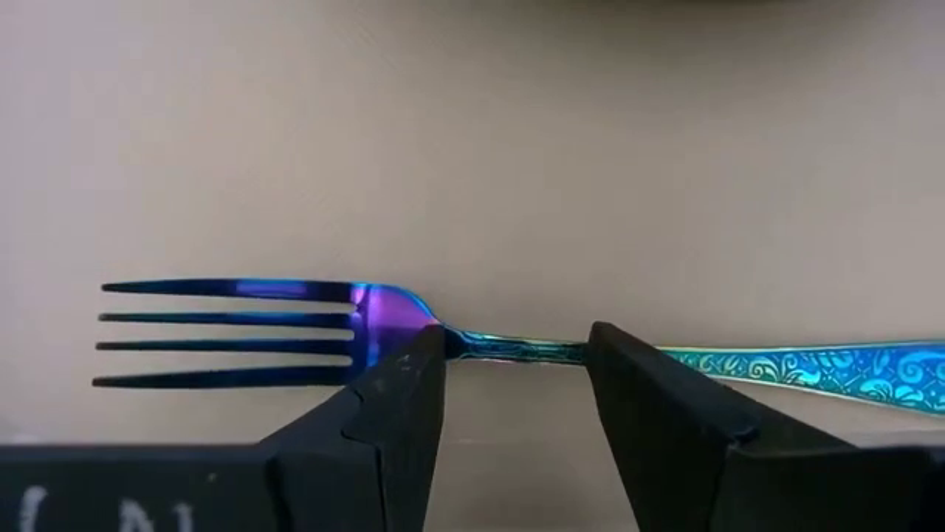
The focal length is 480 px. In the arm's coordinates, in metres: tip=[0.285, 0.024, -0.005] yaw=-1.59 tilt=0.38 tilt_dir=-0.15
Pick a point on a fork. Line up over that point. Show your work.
Fork: at (371, 333)
Spot straight below the gripper: (518, 352)
Offset right in the picture ≈ -0.034 m
Offset up in the picture ≈ 0.005 m
Picture right, in the arm's axes = (cos(yaw), sin(yaw)) = (cos(-1.59), sin(-1.59)) = (-0.019, -1.000)
Picture up, in the arm's axes = (-sin(yaw), cos(yaw)) = (1.000, -0.019)
Move = offset right · picture right + offset up · picture up = -0.034 · (-0.019, -1.000) + 0.005 · (1.000, -0.019) = (0.006, 0.034) m
Target = tip + move = (0.285, 0.024) + (0.006, 0.034) = (0.291, 0.058) m
Distance to move = √(0.006² + 0.034²) = 0.035 m
Lined up before moving (within 0.02 m)? 0.035 ≥ 0.02, so no
